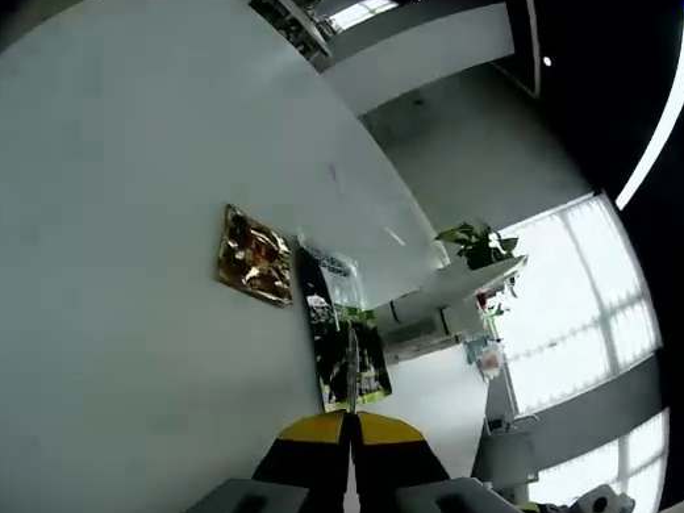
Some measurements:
Question: how much farther is the green sachet @ 338,326 compared to the gold sachet @ 254,254
Measure in mm.
Answer: Approximately 46 millimeters

Question: how much farther is the potted plant @ 475,244 compared to the point at 146,332
Measure in mm.
Answer: Approximately 959 millimeters

Question: how much farther is the point at 372,224 compared to the point at 155,405
Measure in mm.
Answer: Approximately 403 millimeters

Question: how much farther is the point at 371,153 compared to the point at 320,138
Measure in mm.
Answer: Approximately 388 millimeters

Question: how much farther is the point at 359,73 compared to the point at 145,163
Measure in mm.
Answer: Approximately 2020 millimeters

